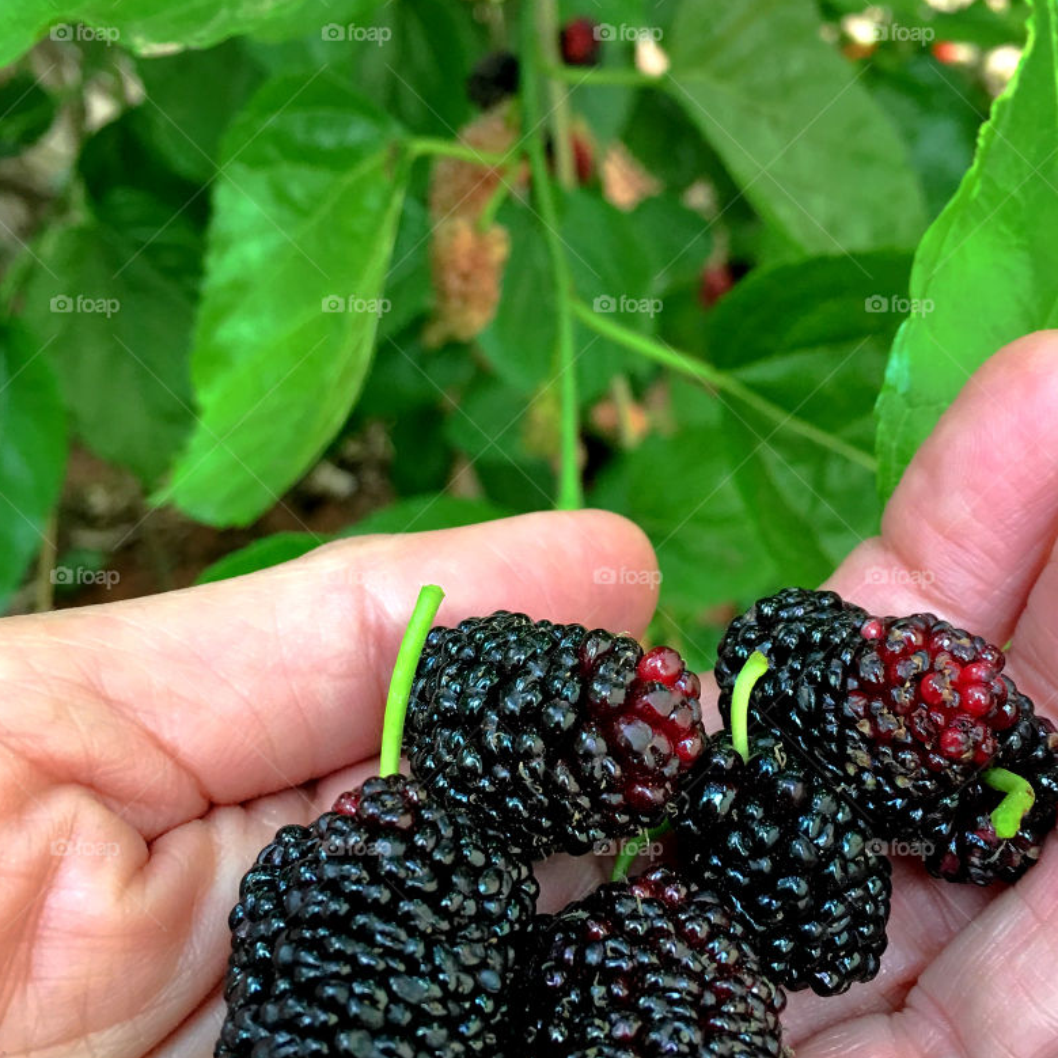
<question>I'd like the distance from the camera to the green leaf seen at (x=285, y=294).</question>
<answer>26.9 cm</answer>
